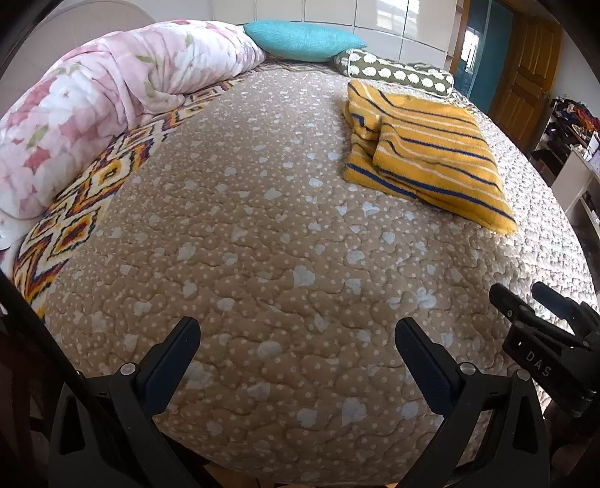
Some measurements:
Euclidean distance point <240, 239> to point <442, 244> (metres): 0.179
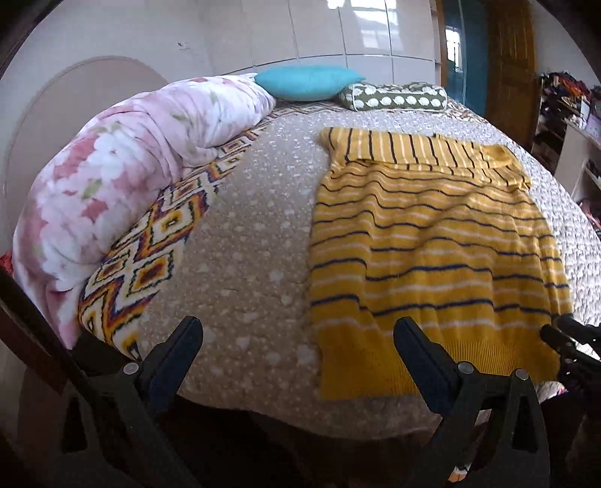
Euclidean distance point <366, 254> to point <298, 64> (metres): 2.195
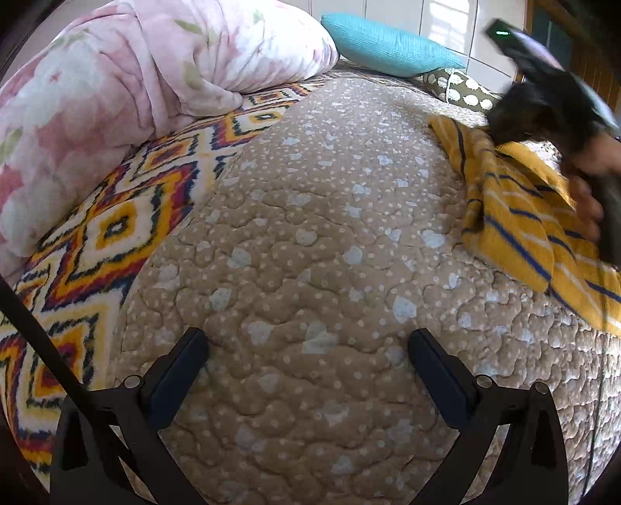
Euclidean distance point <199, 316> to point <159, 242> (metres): 0.074
